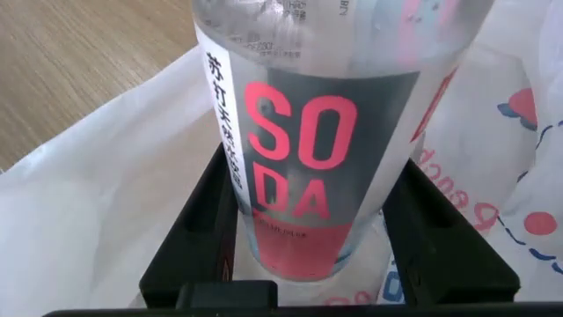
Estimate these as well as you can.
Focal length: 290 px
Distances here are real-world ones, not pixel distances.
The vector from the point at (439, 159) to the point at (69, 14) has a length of 367 mm.
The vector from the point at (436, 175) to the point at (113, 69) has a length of 273 mm.
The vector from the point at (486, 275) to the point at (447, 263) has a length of 8 mm.
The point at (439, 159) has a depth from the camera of 187 mm.
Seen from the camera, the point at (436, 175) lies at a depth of 183 mm.
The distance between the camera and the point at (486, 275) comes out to 67 mm.
